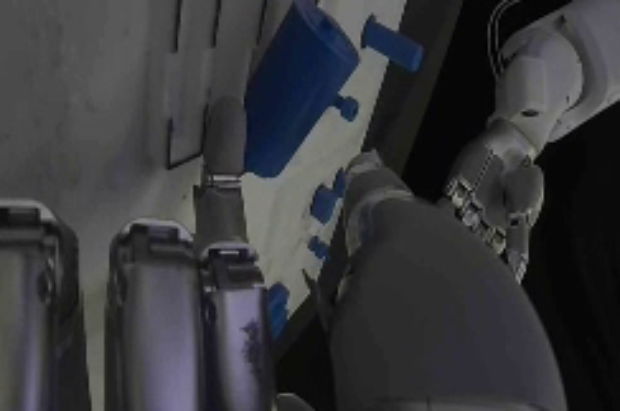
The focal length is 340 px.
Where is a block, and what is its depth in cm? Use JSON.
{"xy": [296, 84], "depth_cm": 13.4}
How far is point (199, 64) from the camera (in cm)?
12.1
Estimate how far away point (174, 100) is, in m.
0.120
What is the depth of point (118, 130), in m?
0.110
